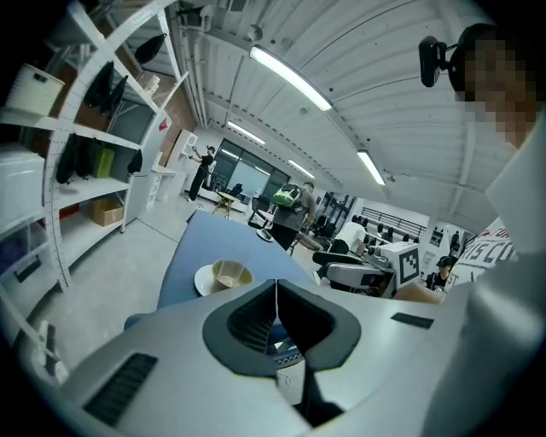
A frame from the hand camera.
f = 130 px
Verify: the spot at pixel (x=307, y=163) has smaller depth from the camera than the spot at pixel (x=295, y=138).
Answer: No
how much farther is the spot at pixel (x=260, y=147) compared to the spot at pixel (x=368, y=160)
Answer: ~2.55 meters
Estimate the real-world distance between the spot at pixel (x=307, y=163) and the spot at pixel (x=368, y=160).
Answer: ~2.16 meters
Range to the spot at pixel (x=180, y=116)?
Answer: ~2.22 meters
